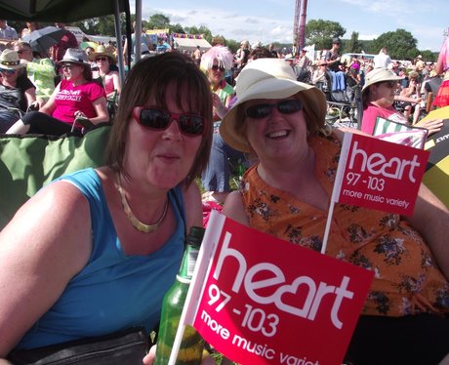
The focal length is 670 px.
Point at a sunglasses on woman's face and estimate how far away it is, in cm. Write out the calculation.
Pixel: (166, 119)
Edge pixels: (133, 113), (203, 127)
Size in pixels = √((203 − 133)² + (127 − 113)²) = 71 px
Actual size ≈ 14.4 cm
Distance from the camera = focal length × actual size / size in pixels = 670 × 14.4 / 71 = 135.9 cm
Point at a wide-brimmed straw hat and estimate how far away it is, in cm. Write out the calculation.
Pixel: (268, 88)
Edge pixels: (222, 120), (311, 85)
Size in pixels = √((311 − 222)² + (120 − 85)²) = 96 px
Actual size ≈ 23.1 cm
Distance from the camera = focal length × actual size / size in pixels = 670 × 23.1 / 96 = 161.2 cm
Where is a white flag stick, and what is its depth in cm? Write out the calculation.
Pixel: (337, 186)
Edge pixels: (322, 253), (347, 132)
Size in pixels = √((347 − 322)² + (253 − 132)²) = 124 px
Actual size ≈ 27.0 cm
Distance from the camera = focal length × actual size / size in pixels = 670 × 27.0 / 124 = 145.9 cm
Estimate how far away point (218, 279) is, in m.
1.17
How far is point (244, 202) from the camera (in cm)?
157.1
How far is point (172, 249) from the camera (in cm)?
139.1
